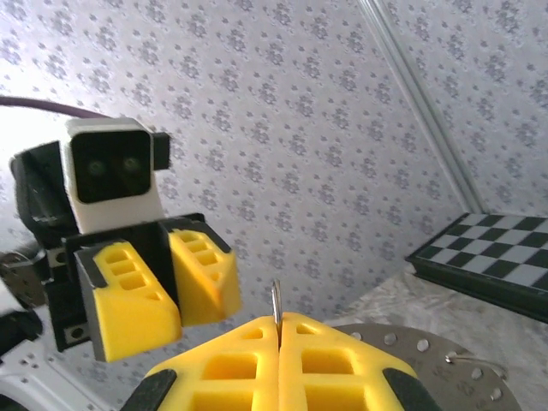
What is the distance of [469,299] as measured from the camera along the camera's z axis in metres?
0.542

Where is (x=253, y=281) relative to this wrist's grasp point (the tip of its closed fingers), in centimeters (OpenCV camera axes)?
(-5.1, 13.5, 66.3)

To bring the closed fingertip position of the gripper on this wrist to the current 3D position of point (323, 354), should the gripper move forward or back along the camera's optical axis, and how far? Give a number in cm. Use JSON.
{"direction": "back", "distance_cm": 2.1}

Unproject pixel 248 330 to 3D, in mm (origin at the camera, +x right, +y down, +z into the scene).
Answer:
(-6, 30, 81)

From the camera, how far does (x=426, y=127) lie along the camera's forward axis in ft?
2.553

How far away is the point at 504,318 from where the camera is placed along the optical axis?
470 mm

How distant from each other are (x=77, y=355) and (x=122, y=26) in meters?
0.696

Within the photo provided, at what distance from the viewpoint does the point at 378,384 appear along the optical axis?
0.190 feet

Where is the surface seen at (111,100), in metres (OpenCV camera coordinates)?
(-0.340, -0.219, 0.690)

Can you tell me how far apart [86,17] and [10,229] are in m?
0.461

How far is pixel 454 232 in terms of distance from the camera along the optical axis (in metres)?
0.680

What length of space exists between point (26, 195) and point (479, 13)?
67.1 cm

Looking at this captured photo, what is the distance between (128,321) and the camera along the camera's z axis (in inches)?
5.50

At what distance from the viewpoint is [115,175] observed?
0.189 metres

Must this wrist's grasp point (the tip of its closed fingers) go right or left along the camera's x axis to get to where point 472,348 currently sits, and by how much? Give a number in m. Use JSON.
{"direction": "right", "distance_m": 0.271}

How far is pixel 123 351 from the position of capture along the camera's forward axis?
0.142 metres

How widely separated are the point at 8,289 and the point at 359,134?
2.243 feet

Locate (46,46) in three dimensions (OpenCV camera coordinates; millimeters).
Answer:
(-459, -320, 666)

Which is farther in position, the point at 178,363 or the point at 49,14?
the point at 49,14

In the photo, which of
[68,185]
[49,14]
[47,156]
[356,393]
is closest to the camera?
[356,393]

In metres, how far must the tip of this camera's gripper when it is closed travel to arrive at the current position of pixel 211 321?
0.078

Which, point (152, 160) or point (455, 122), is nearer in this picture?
point (152, 160)

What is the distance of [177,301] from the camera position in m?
0.196

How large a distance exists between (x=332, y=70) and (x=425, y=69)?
19.9 centimetres

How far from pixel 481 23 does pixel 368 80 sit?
0.249m

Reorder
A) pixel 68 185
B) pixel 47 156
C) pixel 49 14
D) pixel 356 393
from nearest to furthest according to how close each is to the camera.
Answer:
1. pixel 356 393
2. pixel 68 185
3. pixel 47 156
4. pixel 49 14

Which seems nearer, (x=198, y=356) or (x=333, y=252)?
(x=198, y=356)
